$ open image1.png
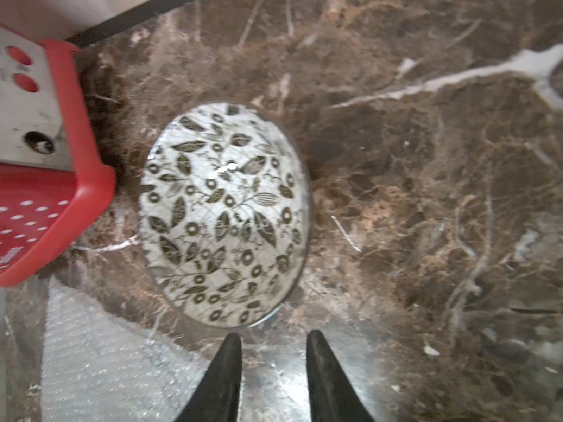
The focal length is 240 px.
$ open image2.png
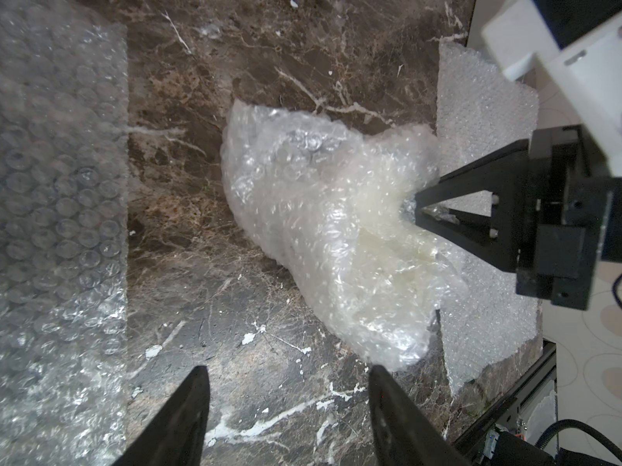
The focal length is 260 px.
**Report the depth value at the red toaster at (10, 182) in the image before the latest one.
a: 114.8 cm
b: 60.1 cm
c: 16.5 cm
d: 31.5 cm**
c

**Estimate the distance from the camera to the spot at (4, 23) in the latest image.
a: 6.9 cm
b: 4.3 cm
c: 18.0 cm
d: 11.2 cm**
d

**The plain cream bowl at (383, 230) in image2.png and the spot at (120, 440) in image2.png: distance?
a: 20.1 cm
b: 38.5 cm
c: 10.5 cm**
a

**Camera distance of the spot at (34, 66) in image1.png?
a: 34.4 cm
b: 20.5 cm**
b

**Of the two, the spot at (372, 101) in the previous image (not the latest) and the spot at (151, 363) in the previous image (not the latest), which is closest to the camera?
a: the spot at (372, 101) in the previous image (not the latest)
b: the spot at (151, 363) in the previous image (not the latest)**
a

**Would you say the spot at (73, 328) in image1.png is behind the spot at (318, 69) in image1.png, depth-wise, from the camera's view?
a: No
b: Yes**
b

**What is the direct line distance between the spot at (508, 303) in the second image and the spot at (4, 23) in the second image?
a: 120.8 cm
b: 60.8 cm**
b

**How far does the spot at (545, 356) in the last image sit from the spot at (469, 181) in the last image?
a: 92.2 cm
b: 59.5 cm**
b

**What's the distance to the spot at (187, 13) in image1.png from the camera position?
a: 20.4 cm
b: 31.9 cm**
a

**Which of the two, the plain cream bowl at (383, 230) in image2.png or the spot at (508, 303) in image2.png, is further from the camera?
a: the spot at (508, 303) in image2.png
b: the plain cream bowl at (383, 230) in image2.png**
a

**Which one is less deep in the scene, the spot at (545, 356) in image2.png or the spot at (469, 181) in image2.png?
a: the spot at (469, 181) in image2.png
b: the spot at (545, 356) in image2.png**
a

